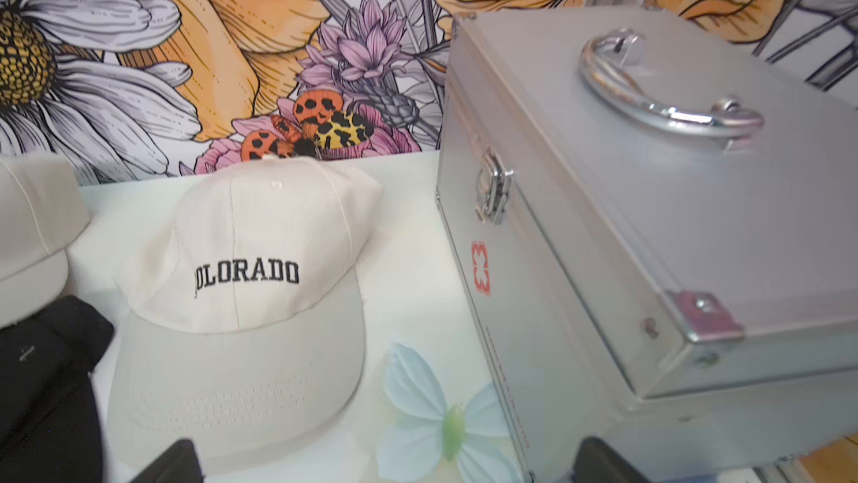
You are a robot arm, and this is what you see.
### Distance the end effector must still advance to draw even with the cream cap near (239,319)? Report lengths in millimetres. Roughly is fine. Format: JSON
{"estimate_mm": 156}

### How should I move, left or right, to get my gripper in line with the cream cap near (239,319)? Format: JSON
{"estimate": "left"}

